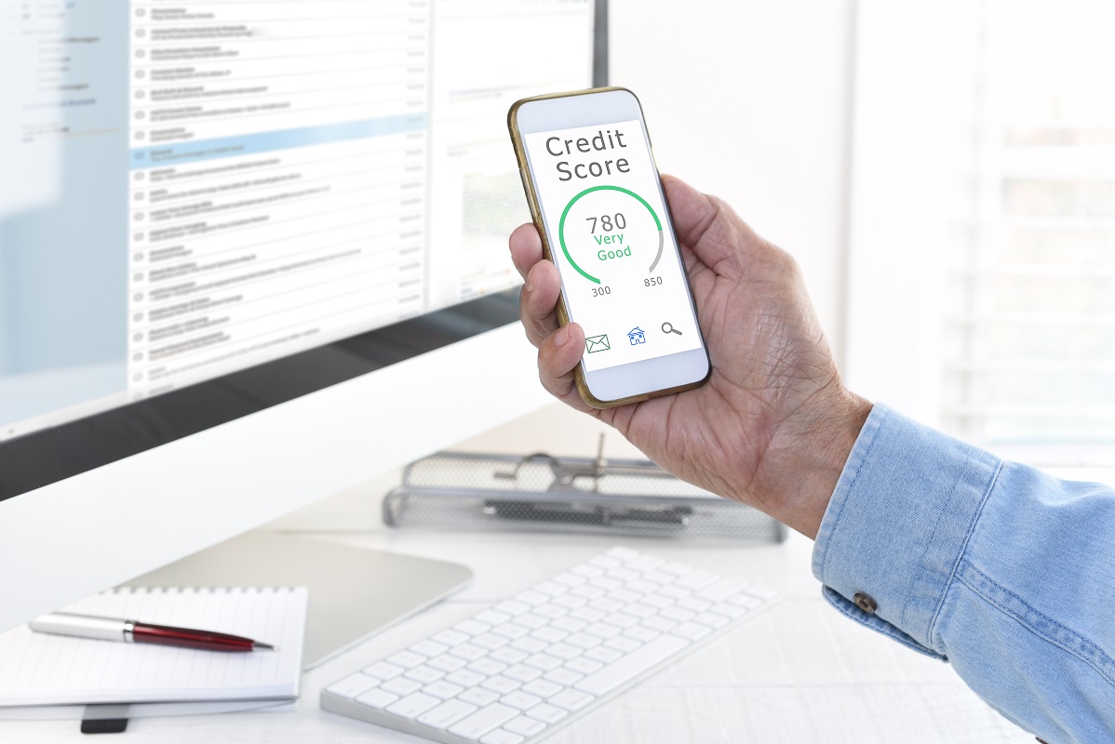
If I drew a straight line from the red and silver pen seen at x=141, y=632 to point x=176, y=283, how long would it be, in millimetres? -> 184mm.
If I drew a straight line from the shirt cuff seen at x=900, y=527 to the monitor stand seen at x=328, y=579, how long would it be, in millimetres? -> 348mm.
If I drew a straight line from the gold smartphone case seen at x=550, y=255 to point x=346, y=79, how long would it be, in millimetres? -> 142mm.
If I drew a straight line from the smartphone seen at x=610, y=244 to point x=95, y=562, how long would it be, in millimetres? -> 277mm.
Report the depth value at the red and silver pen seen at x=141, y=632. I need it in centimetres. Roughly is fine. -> 85cm.
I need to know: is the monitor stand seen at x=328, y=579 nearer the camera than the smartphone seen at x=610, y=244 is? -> No.
